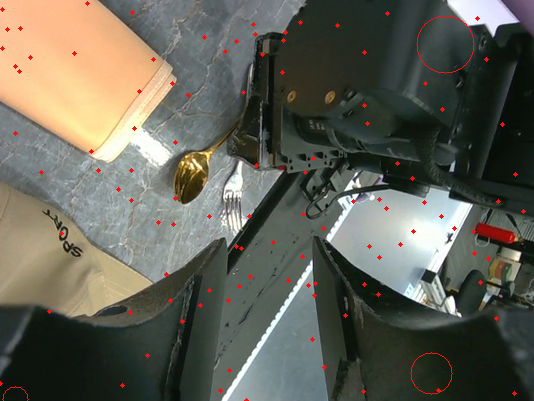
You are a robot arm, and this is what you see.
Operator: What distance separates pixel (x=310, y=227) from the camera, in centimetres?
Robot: 45.1
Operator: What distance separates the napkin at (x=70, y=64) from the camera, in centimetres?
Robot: 21.8
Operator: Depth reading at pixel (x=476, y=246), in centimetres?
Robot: 366.6
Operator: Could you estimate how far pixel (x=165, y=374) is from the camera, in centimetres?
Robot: 6.6
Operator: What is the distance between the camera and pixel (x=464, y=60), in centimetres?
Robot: 13.3
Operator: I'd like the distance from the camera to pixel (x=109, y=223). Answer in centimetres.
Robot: 28.0
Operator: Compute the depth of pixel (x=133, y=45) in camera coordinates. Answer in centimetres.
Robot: 23.2
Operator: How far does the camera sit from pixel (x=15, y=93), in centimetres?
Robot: 20.5
